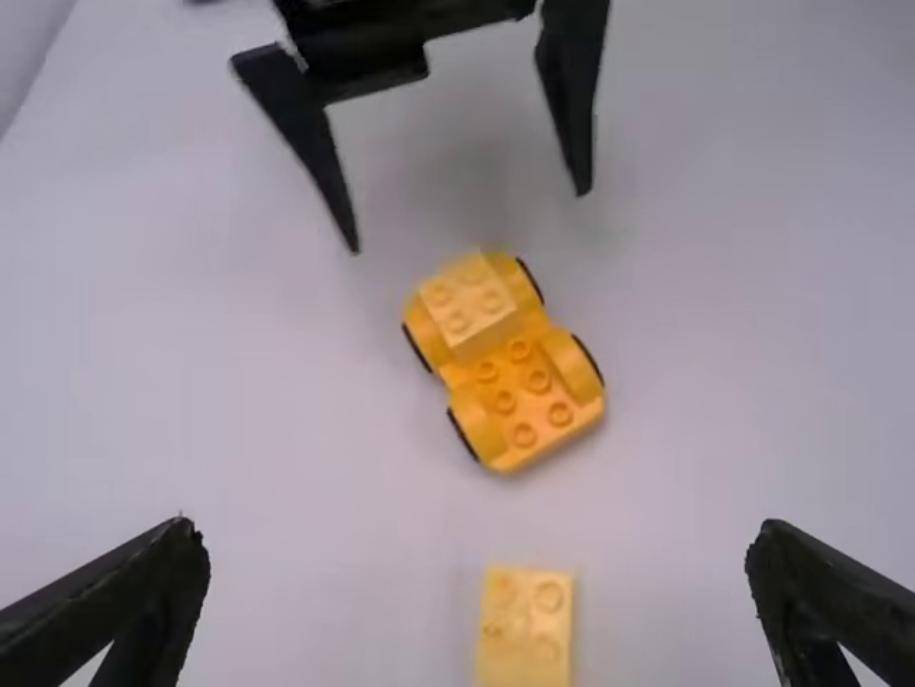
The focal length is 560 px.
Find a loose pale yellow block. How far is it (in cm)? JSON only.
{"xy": [525, 630], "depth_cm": 19.1}
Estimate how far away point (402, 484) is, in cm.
24.2
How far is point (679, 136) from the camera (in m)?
0.28
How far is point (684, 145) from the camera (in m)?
0.28
